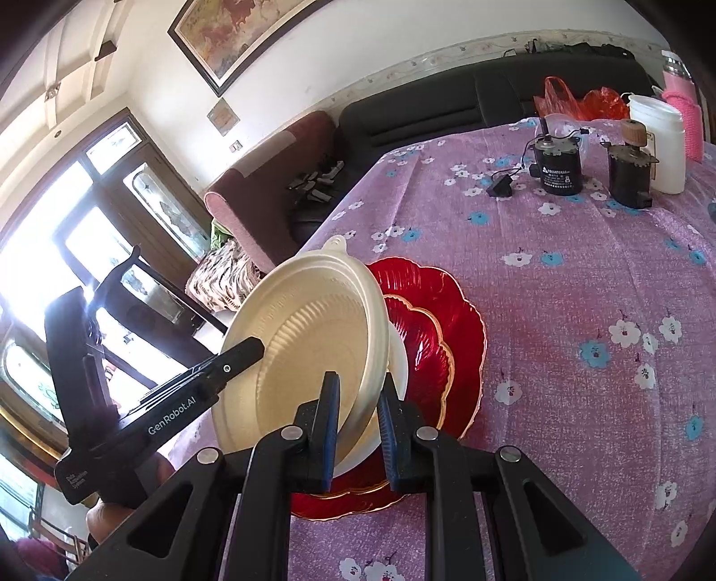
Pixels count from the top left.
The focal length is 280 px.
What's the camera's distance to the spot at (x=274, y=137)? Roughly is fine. 126 centimeters.
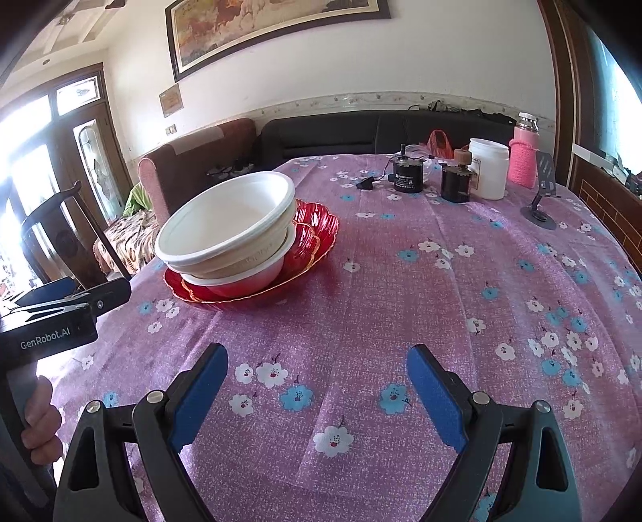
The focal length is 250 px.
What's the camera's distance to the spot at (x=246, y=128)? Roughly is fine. 158 centimeters.
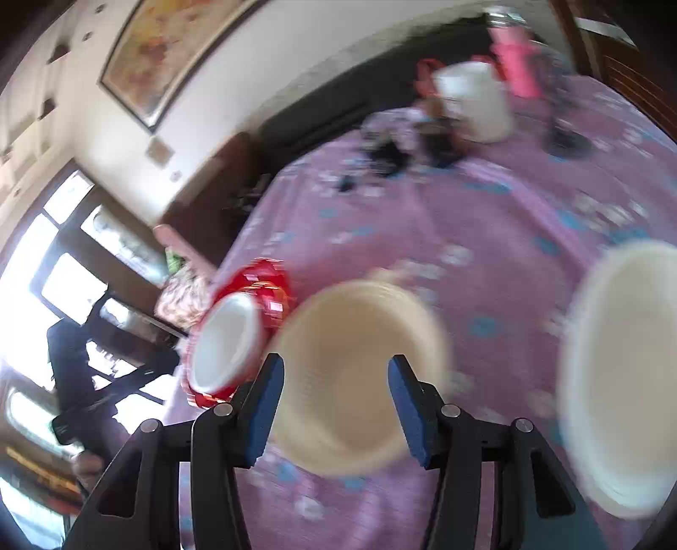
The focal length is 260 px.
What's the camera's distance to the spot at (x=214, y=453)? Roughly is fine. 5 centimeters.
